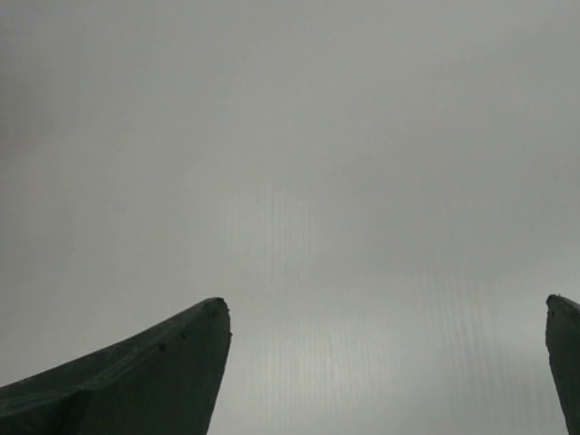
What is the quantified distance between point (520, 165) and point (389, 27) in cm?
14.1

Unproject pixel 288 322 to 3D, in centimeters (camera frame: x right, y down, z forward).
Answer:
(0.1, 7.0, 36.3)

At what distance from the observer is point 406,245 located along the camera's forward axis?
0.331 meters

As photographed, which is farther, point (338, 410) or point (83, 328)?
point (83, 328)

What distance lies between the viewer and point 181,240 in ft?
1.398

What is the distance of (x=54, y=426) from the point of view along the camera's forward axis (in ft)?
0.257

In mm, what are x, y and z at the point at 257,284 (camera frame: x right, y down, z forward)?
(-20, 46, 382)

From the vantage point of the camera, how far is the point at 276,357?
362 mm

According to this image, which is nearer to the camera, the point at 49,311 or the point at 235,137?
the point at 235,137

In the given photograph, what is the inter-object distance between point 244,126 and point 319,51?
3.14 inches

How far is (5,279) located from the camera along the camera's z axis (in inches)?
20.50

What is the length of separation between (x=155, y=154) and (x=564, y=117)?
12.40 inches

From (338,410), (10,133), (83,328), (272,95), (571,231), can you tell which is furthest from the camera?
(10,133)

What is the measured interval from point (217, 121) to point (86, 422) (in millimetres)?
365

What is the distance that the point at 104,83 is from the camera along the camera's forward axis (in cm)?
51.3

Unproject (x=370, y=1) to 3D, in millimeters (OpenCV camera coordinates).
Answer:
(59, -157, 385)

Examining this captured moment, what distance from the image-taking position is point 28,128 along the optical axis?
552 millimetres

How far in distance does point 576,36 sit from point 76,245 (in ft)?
1.362

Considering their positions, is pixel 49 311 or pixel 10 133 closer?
pixel 49 311

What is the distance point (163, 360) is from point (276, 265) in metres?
0.267

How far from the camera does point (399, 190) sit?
34.1 cm

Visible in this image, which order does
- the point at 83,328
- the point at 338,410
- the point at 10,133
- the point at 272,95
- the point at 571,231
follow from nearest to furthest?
the point at 571,231 → the point at 338,410 → the point at 272,95 → the point at 83,328 → the point at 10,133

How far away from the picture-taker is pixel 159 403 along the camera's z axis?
0.359 feet
